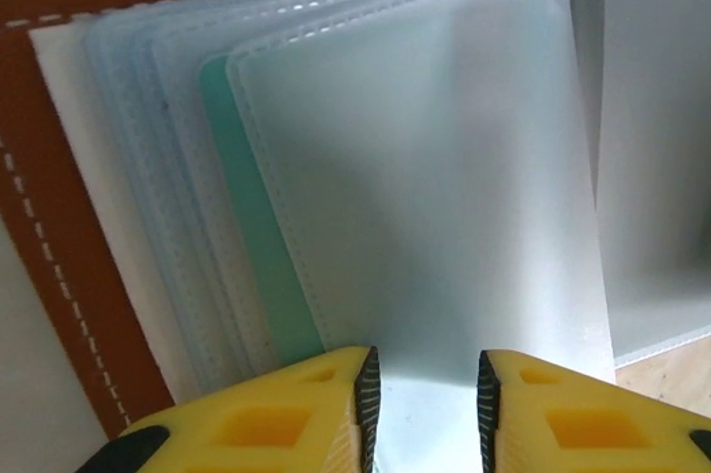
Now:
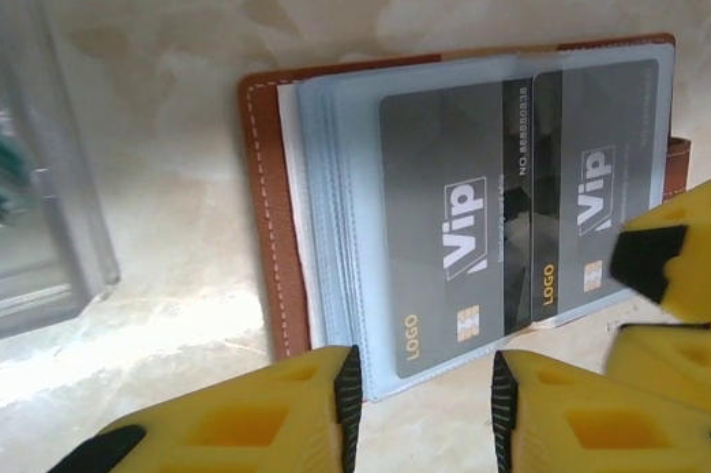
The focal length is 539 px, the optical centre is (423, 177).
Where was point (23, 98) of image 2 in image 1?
out of view
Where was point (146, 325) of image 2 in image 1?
out of view
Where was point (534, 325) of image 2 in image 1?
hidden
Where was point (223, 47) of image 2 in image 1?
out of view
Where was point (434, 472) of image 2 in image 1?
out of view
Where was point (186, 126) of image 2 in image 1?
out of view
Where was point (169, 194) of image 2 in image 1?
out of view
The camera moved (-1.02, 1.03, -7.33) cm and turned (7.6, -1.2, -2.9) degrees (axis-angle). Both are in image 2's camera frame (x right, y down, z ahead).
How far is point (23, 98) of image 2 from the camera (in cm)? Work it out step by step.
Match in image 1: out of view, so can't triangulate
Depth ≈ 10.8 cm
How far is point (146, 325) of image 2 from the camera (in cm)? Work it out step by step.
Match in image 1: out of view, so can't triangulate
Depth ≈ 13.2 cm
